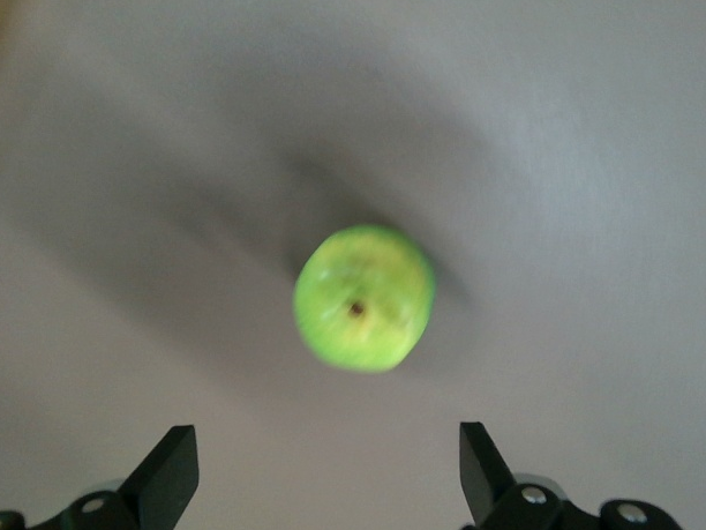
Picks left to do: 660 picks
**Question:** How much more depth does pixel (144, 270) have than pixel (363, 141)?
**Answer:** 55 mm

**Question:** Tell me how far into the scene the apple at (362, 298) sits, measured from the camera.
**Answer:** 224 mm

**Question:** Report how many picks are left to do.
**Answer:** There are 660 picks left to do.

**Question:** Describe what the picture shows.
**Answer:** A green apple sits on a plain pale grey surface, with soft shadows around it and two black gripper fingers reaching in from the bottom edge.

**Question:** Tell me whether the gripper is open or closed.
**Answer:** The gripper is open.

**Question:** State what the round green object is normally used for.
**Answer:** It is a fruit that is normally eaten as food.

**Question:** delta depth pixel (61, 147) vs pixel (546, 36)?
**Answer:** 76 mm

